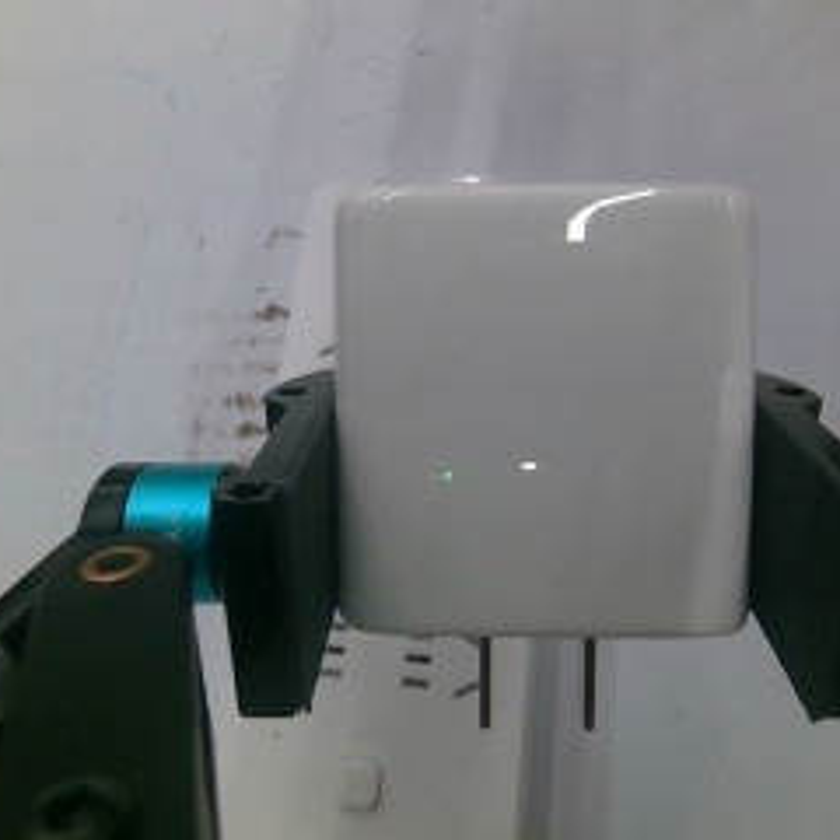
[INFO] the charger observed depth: 0.087m
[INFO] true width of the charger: 0.048m
